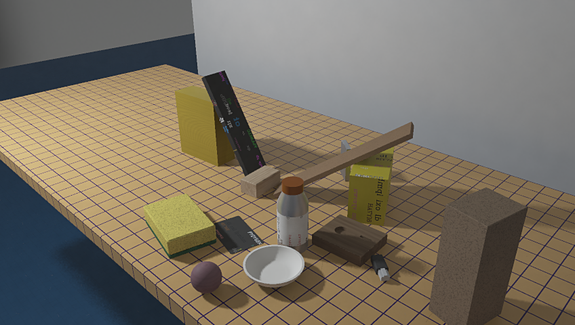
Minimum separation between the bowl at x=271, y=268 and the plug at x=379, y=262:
4 inches
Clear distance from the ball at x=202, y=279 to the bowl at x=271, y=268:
1 inch
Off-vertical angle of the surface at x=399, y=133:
58°
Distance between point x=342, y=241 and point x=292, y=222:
3 inches
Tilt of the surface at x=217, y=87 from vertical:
31°
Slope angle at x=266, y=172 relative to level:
0°
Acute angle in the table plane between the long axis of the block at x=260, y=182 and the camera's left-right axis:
53°
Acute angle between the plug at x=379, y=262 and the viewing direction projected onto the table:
6°
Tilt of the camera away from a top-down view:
63°
